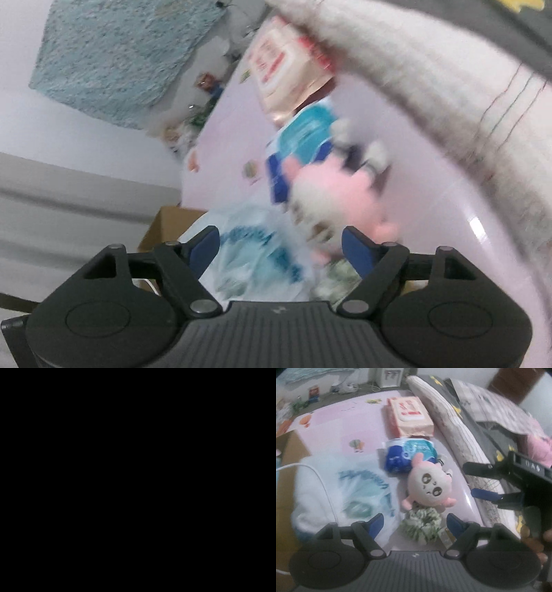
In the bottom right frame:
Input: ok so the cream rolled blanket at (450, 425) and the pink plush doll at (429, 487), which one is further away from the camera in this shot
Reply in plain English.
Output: The cream rolled blanket is more distant.
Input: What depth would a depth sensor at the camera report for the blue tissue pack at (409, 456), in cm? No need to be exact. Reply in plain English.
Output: Roughly 28 centimeters from the viewpoint.
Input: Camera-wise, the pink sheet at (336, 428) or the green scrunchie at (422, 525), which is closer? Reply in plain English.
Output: The green scrunchie is closer.
